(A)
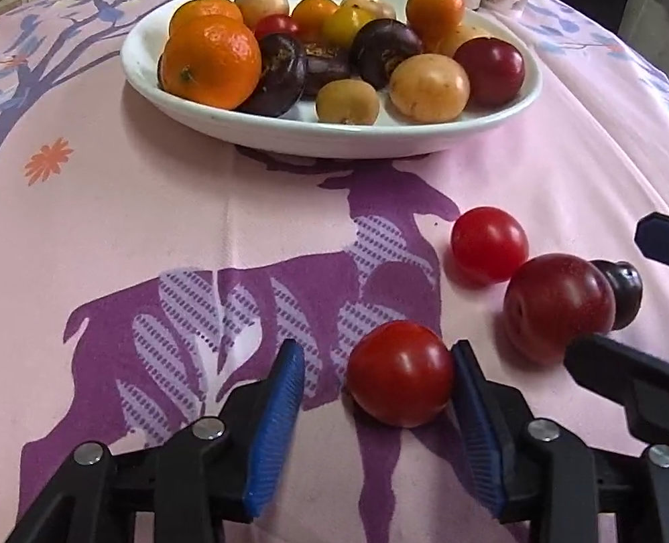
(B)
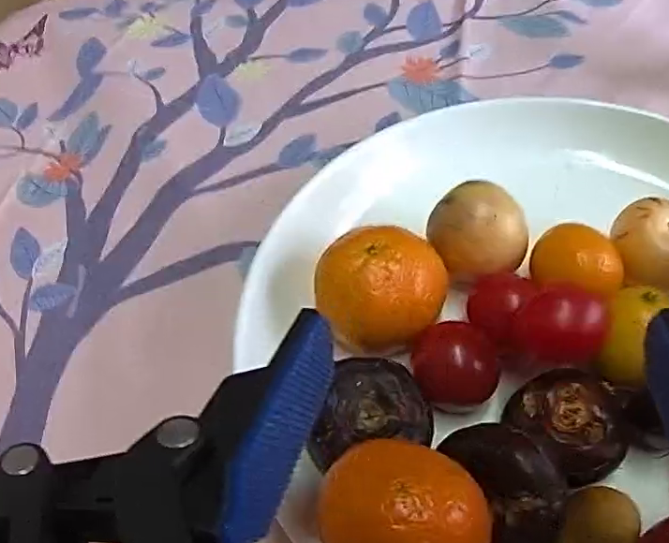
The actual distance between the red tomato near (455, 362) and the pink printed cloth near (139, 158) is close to 8.4 inches.
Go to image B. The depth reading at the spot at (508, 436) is 5.9 inches.
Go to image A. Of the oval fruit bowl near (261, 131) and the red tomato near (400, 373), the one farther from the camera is the oval fruit bowl.
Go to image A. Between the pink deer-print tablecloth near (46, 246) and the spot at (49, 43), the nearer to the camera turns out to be the pink deer-print tablecloth near (46, 246).
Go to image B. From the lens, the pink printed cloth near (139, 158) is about 12.0 inches away.
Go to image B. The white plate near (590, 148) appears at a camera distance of 10.0 inches.
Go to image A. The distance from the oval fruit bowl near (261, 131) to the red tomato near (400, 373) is 3.9 inches.
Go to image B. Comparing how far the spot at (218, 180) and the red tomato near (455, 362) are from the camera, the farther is the spot at (218, 180).
